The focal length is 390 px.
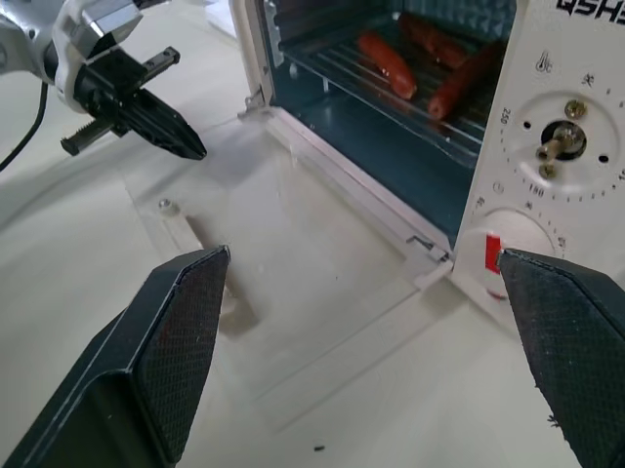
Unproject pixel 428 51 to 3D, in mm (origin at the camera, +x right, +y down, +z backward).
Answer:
(109, -167, -349)

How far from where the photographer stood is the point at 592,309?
6.7 centimetres

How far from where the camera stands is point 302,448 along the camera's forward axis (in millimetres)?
206

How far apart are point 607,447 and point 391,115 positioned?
0.259 metres

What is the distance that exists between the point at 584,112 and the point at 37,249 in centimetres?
39.3

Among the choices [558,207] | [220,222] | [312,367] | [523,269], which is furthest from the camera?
[220,222]

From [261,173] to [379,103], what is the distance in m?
0.131

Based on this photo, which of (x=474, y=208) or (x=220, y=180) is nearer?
(x=474, y=208)

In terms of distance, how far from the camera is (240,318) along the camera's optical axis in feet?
0.874

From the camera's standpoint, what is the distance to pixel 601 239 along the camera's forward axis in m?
0.148

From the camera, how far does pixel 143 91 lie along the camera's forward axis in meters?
0.312

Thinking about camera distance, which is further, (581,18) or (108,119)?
(108,119)

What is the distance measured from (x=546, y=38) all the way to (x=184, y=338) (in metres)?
0.143

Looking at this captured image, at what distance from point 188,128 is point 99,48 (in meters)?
0.085

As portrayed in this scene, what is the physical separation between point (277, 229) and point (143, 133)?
0.452ft

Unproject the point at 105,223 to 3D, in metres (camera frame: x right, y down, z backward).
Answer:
(-0.182, -0.009, -0.344)

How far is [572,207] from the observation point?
148mm

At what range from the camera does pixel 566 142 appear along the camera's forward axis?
0.139 meters

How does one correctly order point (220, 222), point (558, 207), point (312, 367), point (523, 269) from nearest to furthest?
point (523, 269), point (558, 207), point (312, 367), point (220, 222)

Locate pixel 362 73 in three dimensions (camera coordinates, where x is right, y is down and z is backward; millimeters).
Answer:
(49, -144, -344)

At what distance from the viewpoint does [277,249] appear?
1.000ft

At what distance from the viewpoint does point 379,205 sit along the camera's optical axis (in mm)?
278

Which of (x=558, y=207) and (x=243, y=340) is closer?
(x=558, y=207)
